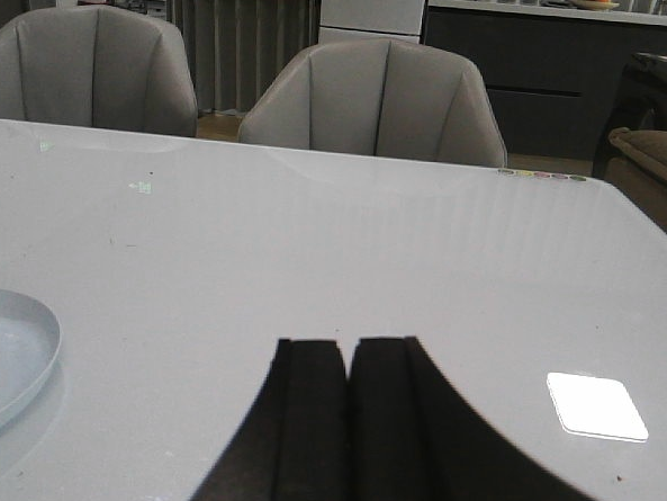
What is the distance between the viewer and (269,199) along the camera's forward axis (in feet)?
2.29

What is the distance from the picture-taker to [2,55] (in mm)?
1090

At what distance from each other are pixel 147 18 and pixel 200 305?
90.2 centimetres

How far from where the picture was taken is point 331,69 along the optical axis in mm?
1011

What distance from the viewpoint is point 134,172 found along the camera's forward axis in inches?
29.38

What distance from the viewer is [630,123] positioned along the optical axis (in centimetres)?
194.7

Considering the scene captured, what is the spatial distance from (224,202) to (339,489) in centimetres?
62.6

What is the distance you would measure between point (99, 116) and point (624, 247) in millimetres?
1022

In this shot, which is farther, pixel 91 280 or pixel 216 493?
pixel 91 280

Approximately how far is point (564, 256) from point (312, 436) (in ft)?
1.94

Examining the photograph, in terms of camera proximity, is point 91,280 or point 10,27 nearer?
point 91,280

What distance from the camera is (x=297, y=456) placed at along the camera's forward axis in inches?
3.08

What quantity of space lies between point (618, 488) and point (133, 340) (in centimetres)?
33.7

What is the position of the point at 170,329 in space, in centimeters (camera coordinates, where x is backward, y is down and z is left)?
(-43.8, 6.1, 12.7)

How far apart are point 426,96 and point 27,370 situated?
0.81 metres

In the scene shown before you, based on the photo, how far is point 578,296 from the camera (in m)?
0.53

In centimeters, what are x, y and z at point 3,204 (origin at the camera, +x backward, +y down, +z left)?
(-62.2, -5.1, 36.5)

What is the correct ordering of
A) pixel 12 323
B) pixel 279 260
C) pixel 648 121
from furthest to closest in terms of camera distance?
pixel 648 121
pixel 279 260
pixel 12 323

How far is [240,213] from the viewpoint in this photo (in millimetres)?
653

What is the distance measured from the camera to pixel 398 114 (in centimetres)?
101.4

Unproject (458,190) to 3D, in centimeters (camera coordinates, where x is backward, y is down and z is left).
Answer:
(-78.4, -8.5, -17.8)

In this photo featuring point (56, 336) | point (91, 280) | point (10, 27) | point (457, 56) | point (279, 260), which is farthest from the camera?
point (10, 27)

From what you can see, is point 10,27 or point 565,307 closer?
point 565,307
